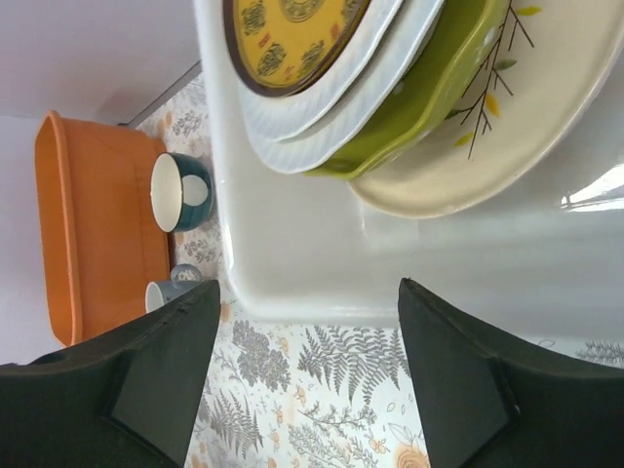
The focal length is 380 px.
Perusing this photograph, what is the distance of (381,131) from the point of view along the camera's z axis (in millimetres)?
190

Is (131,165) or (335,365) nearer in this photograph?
(335,365)

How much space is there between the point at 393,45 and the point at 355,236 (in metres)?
0.201

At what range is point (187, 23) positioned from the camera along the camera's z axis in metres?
0.481

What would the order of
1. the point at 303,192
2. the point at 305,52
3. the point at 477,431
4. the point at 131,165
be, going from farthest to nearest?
the point at 131,165, the point at 303,192, the point at 305,52, the point at 477,431

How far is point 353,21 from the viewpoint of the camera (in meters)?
0.166

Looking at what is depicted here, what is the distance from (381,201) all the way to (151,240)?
0.492 metres

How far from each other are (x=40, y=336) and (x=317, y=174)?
819 mm

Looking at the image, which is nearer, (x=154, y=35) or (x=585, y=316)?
(x=585, y=316)

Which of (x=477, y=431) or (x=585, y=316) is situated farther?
(x=585, y=316)

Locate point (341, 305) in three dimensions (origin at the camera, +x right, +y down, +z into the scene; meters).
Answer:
(0.016, 0.036, 0.205)

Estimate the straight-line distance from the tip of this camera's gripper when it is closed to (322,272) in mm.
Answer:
151

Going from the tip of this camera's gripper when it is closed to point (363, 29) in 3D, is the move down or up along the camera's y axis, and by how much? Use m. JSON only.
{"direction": "up", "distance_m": 0.106}

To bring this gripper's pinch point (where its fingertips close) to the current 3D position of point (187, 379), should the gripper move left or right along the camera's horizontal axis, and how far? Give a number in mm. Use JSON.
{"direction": "left", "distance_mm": 36}

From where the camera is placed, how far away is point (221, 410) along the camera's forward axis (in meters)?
0.588

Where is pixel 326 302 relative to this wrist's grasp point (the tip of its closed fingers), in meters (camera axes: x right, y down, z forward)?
(0.009, 0.017, 0.065)

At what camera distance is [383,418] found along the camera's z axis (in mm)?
351

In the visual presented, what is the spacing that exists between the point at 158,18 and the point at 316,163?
1.345ft

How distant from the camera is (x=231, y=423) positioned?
1.867 feet

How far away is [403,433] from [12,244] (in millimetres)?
809

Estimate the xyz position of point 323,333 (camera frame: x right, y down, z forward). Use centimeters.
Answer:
(1.1, 10.1, 40.4)

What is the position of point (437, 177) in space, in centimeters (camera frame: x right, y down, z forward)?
(7.4, -3.6, 22.7)

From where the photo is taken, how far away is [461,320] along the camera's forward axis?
0.100 metres

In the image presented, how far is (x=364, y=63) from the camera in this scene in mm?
158

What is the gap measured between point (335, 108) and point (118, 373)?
146mm

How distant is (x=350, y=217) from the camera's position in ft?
1.095

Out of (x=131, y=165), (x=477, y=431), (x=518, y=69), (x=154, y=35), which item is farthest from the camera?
(x=131, y=165)
